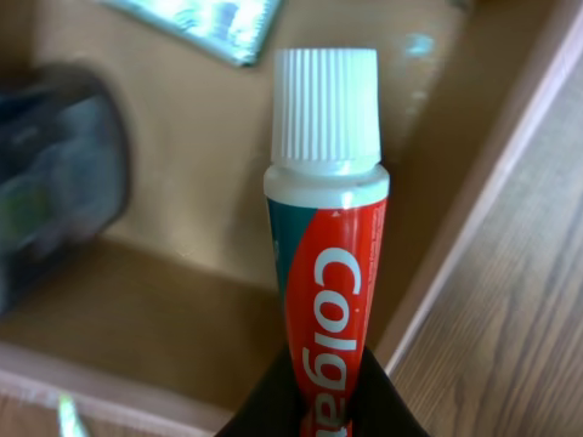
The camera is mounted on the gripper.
Looking through the camera, the point at (74, 175) is about 0.163 meters away.
From the viewpoint of this photo, the point at (56, 107) is 0.154 meters away.
The distance from the camera to the point at (537, 336) is 0.234 meters.
Between the point at (326, 344) and the point at (395, 311), the more distant from the lens is the point at (395, 311).
